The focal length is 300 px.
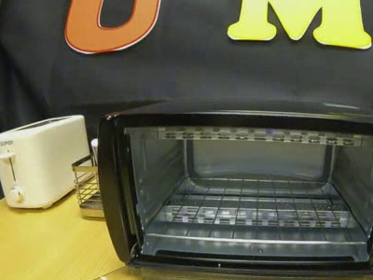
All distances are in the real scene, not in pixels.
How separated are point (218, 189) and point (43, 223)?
11.03 inches

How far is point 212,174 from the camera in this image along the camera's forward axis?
45.3cm

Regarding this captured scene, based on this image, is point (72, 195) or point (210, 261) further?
point (72, 195)

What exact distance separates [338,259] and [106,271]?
0.243 m

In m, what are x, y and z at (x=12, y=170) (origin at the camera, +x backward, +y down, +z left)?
(-0.447, 0.038, 0.302)

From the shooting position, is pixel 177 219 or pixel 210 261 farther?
pixel 177 219

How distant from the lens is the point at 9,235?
375 mm

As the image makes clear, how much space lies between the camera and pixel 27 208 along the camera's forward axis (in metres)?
0.476

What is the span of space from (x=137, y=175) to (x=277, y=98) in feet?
1.332

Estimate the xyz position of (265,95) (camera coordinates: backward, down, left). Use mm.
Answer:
(-591, -106, -155)

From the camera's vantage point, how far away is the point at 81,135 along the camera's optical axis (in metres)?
0.609

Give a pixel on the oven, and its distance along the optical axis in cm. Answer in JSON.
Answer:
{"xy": [267, 183], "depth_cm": 43.0}

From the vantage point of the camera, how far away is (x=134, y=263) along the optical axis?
0.898ft

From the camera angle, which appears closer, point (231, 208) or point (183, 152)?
point (231, 208)

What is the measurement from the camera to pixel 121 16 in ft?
2.161

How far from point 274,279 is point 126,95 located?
0.541 metres

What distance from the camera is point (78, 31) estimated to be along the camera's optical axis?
2.248 ft

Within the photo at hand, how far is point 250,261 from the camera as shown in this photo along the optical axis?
0.248 meters
